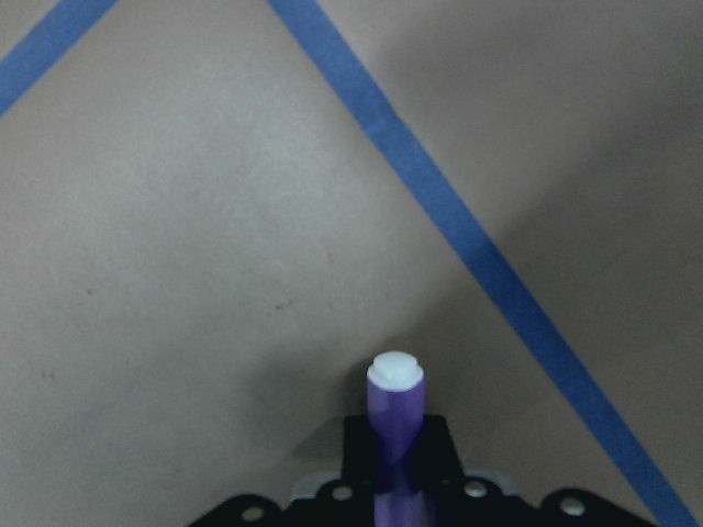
How far from the camera would you say the spot at pixel 247,21 is? A rough figure will do. Use a full sentence. -> Along the camera's viewing axis, the spot at pixel 247,21 is 13 cm out.
Depth estimate for the spot at pixel 85,209, please. A rough figure will do. Use a full sentence. -> The range from the camera to the spot at pixel 85,209 is 15 cm.
Tell me how far into the scene the spot at pixel 193,154 sits, measured from the camera. A rough figure will do. Use a full sentence. -> In this image, the depth of the spot at pixel 193,154 is roughly 14 cm.
Of the two, the spot at pixel 219,288 and the spot at pixel 510,59, which is closest to the camera? Use a full sentence. -> Looking at the spot at pixel 219,288 and the spot at pixel 510,59, the camera sits closer to the spot at pixel 510,59.
Find the distance between the spot at pixel 580,103 and the camera. A rough figure will do. Use a full sentence. -> The z-distance from the camera to the spot at pixel 580,103 is 14 cm.
